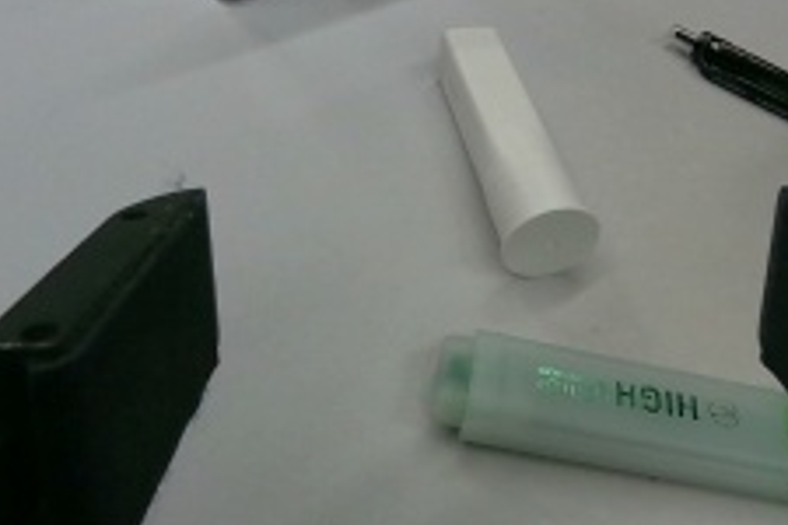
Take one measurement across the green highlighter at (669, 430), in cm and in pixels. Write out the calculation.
True size ≈ 2.3 cm
Edges: (660, 477), (681, 374)
Size in pixels = sqrt((681 - 660)^2 + (477 - 374)^2) = 105 px
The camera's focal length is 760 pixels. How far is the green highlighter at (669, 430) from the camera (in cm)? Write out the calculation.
Depth = focal length * true size / size in pixels = 760 * 2.3 / 105 = 16.6 cm
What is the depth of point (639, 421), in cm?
16.5
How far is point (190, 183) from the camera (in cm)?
21.8
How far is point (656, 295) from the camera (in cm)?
20.8
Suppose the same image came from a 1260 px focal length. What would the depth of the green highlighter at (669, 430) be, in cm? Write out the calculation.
Depth = focal length * true size / size in pixels = 1260 * 2.3 / 105 = 27.6 cm
